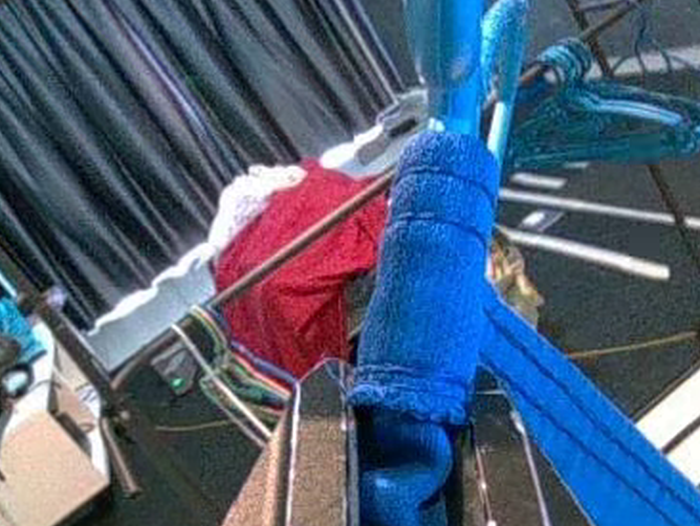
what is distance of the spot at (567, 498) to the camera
The camera sees the spot at (567, 498) at a depth of 79 mm.

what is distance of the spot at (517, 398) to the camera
The camera sees the spot at (517, 398) at a depth of 110 mm.

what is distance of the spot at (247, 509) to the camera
The camera sees the spot at (247, 509) at a depth of 77 mm.

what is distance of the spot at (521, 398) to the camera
The camera sees the spot at (521, 398) at a depth of 110 mm.

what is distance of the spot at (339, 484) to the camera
The camera sees the spot at (339, 484) at a depth of 76 mm.

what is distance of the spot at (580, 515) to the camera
The camera sees the spot at (580, 515) at a depth of 78 mm.

